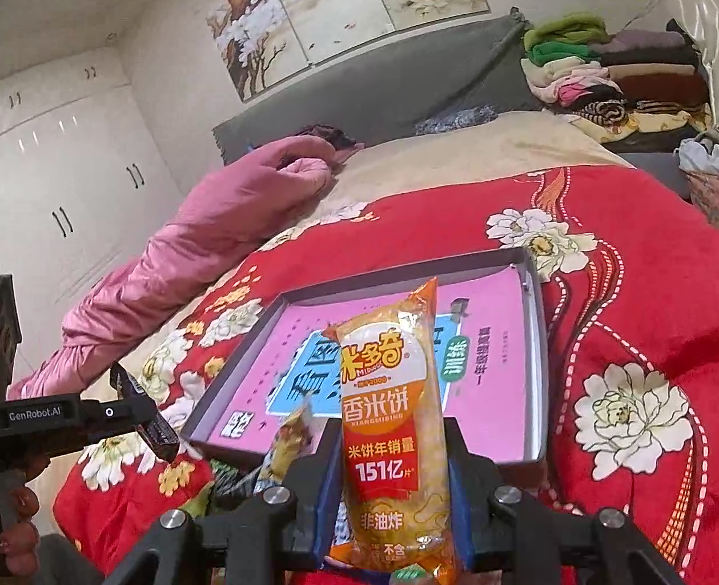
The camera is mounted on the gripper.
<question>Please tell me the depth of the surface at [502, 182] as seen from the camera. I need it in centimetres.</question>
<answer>The estimated depth of the surface at [502, 182] from the camera is 57.9 cm.</answer>
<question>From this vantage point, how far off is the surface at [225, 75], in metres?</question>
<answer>The range from the camera to the surface at [225, 75] is 2.149 m.</answer>
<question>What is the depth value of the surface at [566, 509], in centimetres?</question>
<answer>In camera coordinates, the surface at [566, 509] has a depth of 13.2 cm.</answer>
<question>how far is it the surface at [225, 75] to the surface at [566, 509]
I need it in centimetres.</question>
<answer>The estimated distance from the surface at [566, 509] to the surface at [225, 75] is 291.9 cm.</answer>
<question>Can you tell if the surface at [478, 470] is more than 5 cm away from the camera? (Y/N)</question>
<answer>Y</answer>
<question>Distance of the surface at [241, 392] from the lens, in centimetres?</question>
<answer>The surface at [241, 392] sits 34.5 cm from the camera.</answer>
